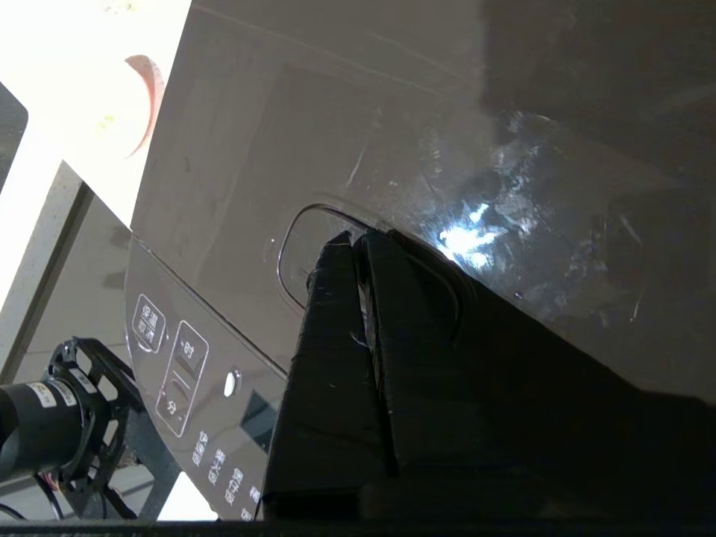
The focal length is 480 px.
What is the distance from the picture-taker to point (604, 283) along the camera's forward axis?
0.363 ft

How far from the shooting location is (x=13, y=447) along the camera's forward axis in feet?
1.344

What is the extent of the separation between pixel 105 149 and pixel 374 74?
1.550 feet

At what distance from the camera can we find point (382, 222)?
143 millimetres

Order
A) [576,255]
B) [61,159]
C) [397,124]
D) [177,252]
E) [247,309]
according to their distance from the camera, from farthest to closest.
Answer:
1. [61,159]
2. [177,252]
3. [247,309]
4. [397,124]
5. [576,255]

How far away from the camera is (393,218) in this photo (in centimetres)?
14.1

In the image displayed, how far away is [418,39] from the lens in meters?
0.136

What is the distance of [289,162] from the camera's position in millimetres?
164

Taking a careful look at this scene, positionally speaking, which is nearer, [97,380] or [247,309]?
[247,309]

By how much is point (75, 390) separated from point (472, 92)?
0.507m

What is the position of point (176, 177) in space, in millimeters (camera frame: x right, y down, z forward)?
(-77, -38, 196)

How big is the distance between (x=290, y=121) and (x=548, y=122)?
0.279ft

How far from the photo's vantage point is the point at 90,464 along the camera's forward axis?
1.544 ft

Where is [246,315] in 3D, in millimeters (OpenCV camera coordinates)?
(-42, 17, 176)

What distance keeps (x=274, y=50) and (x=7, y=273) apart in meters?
0.628

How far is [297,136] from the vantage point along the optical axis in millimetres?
162

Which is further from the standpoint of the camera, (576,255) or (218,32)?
(218,32)

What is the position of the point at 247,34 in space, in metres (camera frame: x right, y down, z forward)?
(-0.041, -0.087, 0.174)

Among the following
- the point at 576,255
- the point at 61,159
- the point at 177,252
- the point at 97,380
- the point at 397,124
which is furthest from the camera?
the point at 61,159

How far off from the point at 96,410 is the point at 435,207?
0.473 m

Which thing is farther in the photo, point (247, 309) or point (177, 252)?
point (177, 252)

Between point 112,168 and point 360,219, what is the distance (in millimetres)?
455

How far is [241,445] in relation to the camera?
181mm
